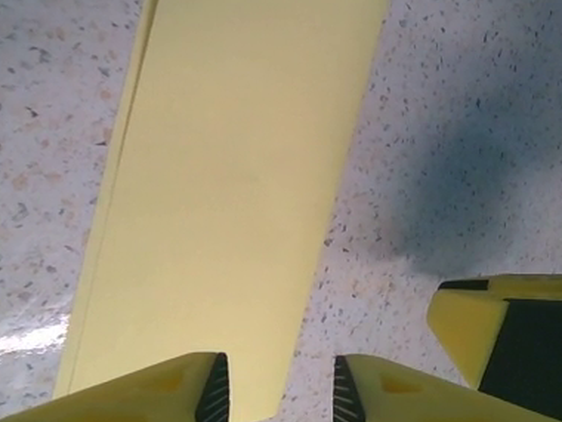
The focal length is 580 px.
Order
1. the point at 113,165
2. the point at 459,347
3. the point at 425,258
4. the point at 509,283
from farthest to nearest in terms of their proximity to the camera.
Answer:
the point at 425,258
the point at 509,283
the point at 459,347
the point at 113,165

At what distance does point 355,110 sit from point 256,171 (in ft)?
0.171

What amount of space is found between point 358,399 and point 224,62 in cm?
13.5

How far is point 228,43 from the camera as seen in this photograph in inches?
7.22

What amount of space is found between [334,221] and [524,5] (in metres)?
0.157

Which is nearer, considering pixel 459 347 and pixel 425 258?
pixel 459 347

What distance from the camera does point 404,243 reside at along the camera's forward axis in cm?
27.4

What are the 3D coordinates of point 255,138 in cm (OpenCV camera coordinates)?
(-0.9, -2.6, 20.1)

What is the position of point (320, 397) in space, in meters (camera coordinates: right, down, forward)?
(0.017, 0.083, 0.263)

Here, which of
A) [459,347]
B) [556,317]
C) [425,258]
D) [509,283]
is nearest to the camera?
[556,317]

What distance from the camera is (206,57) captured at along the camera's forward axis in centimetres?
18.0

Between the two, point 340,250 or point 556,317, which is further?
point 340,250

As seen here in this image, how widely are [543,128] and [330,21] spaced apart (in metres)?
0.183

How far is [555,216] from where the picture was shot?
371mm

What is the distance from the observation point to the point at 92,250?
0.568ft

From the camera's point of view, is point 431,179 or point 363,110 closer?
point 363,110

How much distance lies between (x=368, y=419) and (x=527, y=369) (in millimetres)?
163

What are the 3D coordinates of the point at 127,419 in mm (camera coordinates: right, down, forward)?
(-18, 25, 71)

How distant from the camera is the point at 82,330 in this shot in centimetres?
17.9

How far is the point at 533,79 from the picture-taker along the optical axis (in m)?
0.311

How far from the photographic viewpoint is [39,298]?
0.548ft

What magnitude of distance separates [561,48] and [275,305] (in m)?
0.227

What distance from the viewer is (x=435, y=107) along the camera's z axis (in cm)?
26.1
